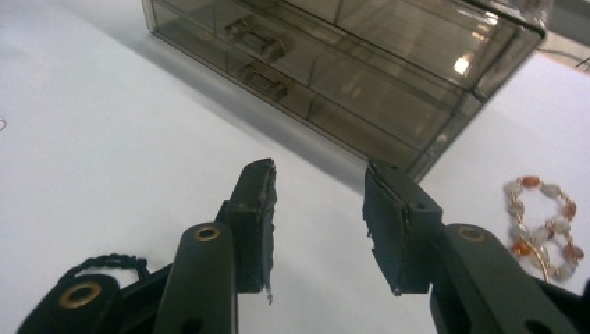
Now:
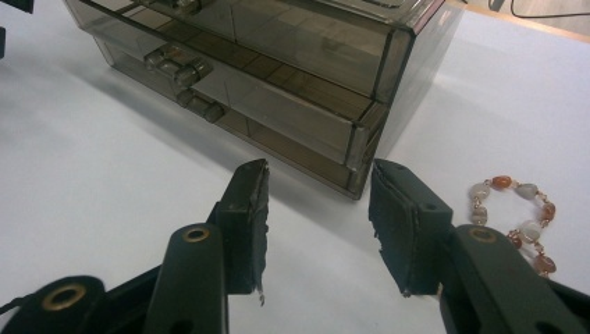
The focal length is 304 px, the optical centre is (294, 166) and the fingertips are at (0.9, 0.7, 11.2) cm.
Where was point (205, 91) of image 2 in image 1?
[283, 67]
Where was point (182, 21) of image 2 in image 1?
out of view
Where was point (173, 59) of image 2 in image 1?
[254, 31]
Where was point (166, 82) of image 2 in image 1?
[220, 56]
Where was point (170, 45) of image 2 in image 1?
[254, 17]
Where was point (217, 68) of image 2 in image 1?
[303, 46]
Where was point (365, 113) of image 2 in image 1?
[462, 102]
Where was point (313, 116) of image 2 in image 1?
[403, 101]
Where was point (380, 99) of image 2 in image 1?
[478, 92]
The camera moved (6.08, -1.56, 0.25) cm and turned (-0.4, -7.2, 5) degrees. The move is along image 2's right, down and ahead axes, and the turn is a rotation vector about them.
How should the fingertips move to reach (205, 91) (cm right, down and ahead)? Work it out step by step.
Same point in image 1: (283, 67)
Lens distortion: small
Without the rotation = (283, 67) rotated by (0.4, 7.2, -5) degrees = (313, 64)
Parallax in x = 313 - 205 = 108 px
Pixels from centre = 313 - 294 = 19 px
Depth = (focal length * move right - pixels from centre * move ahead) / parallax = (304 * 6.08 - 19 * 0.25) / 108 = (1848.32 - 4.75) / 108 = 1843.57 / 108 = 17.1 cm
Right of the camera = (x - centre x) * depth / focal length = (205 - 294) * 17.1 / 304 = -5.0 cm
Down from the camera = (y - centre y) * depth / focal length = (91 - 166) * 17.1 / 304 = -4.2 cm
Offset = (right, down, depth) - fingertips = (-5.0, -4.2, 17.1) - (0.9, 0.7, 11.2) = (-5.9, -4.9, 5.9) cm
Between the fingers? no
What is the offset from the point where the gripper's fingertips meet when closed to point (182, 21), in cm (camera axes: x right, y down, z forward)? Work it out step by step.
Same point in image 1: out of view, so can't triangulate
Depth by eye ≈ 15.9 cm
Right of the camera = (x - centre x) * depth / focal length = (182 - 294) * 15.9 / 304 = -5.9 cm
Down from the camera = (y - centre y) * depth / focal length = (21 - 166) * 15.9 / 304 = -7.6 cm
Offset = (right, down, depth) - fingertips = (-5.9, -7.6, 15.9) - (0.9, 0.7, 11.2) = (-6.8, -8.3, 4.7) cm
Between the fingers? no
